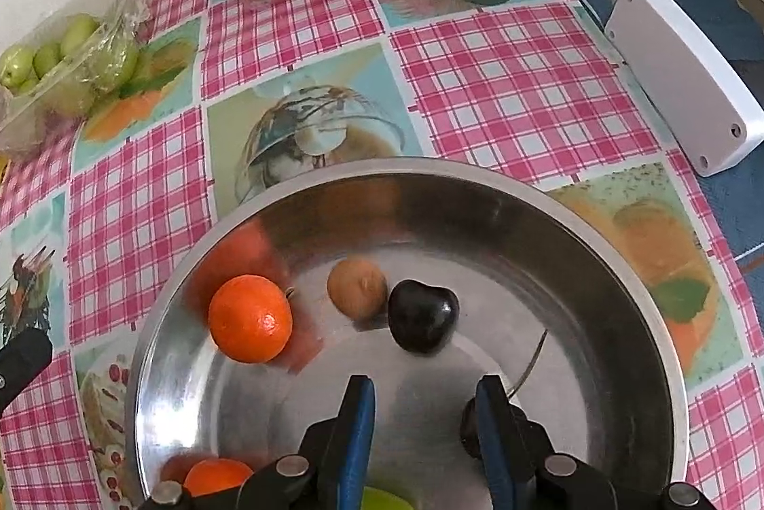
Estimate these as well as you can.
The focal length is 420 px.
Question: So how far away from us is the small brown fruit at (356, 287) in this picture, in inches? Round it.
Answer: 7 in or so.

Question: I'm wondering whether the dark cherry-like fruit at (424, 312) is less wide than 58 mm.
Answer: yes

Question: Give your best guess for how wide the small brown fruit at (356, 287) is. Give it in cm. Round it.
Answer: roughly 3 cm

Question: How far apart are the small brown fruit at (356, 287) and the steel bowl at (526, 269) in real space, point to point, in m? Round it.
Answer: Somewhere around 0.07 m.

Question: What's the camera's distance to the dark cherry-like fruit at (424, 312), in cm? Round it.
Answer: Somewhere near 16 cm.

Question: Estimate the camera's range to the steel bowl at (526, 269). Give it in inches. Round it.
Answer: 7 in from the camera.

